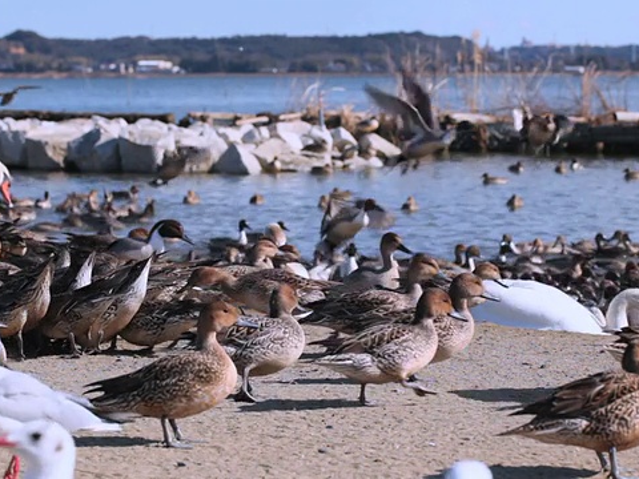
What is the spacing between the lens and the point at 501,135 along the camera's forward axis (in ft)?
143

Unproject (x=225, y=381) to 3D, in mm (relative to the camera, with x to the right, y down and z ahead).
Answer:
(-431, 651, 6813)

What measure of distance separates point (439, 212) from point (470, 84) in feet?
84.7

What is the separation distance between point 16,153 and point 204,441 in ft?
105

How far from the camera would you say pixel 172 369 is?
6777mm

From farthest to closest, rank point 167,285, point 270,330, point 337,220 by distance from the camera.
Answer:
1. point 337,220
2. point 167,285
3. point 270,330

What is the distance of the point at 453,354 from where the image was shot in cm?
911

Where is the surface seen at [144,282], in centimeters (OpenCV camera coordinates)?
(-108, 27, 914)

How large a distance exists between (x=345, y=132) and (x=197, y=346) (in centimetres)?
3389

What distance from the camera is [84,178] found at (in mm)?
35000

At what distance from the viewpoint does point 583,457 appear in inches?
267

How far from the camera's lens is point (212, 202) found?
2888cm

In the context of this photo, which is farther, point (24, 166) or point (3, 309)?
point (24, 166)

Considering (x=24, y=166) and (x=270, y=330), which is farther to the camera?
(x=24, y=166)

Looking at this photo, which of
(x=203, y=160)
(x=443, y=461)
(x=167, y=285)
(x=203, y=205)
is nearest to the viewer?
(x=443, y=461)

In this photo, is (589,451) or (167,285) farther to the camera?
(167,285)

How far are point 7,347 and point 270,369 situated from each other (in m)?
2.24

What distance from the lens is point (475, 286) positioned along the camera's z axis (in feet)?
30.5

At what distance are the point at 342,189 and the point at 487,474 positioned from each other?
88.3 feet

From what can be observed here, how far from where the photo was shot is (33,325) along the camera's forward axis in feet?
30.2

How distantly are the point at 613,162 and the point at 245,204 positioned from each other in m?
14.3

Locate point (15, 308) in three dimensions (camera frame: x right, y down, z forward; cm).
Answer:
(-183, 41, 894)

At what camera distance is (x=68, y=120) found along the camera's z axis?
152 feet
